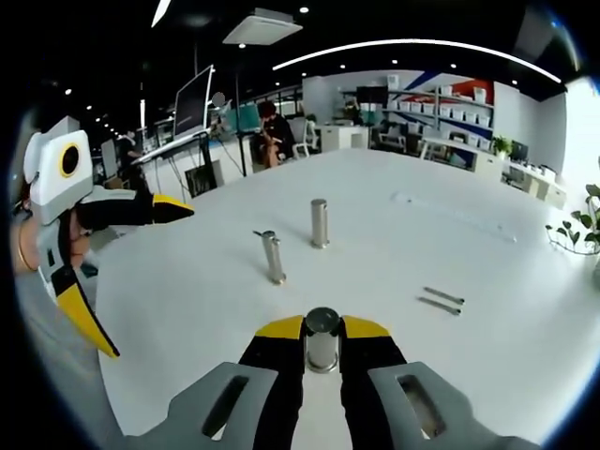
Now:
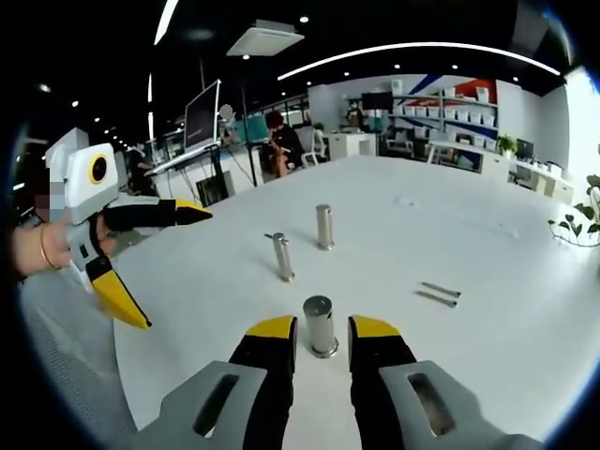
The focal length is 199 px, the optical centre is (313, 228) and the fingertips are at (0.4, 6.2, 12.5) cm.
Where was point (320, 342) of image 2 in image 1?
[321, 358]
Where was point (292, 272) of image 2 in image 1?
[284, 274]
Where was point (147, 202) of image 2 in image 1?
[123, 197]
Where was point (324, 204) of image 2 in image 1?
[320, 199]
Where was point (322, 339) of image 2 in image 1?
[323, 355]
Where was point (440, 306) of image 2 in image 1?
[443, 314]
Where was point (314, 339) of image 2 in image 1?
[316, 355]
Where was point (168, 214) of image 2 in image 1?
[145, 210]
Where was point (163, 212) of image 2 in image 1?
[140, 208]
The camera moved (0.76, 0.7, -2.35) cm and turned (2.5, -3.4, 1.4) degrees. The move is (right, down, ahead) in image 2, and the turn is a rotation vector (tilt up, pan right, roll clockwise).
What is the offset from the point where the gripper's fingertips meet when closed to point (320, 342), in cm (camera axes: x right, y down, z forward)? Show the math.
Match in image 1: (321, 358)
Lens distortion: too large to triangulate
Depth ≈ 13.5 cm
Right of the camera ≈ 0.5 cm
Down from the camera ≈ 8.8 cm
From the fingertips = (right, down, depth) - fingertips = (0.5, 8.8, 13.5) - (0.4, 6.2, 12.5) = (0.1, 2.6, 1.0) cm
Between the fingers? no
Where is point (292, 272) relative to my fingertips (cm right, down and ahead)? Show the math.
Match in image 1: (284, 274)
Lens distortion: too large to triangulate
Depth ≈ 24.2 cm
Right of the camera ≈ -2.5 cm
Down from the camera ≈ 5.5 cm
From the fingertips = (right, down, depth) - fingertips = (-2.5, 5.5, 24.2) - (0.4, 6.2, 12.5) = (-2.9, -0.7, 11.7) cm
Between the fingers? no
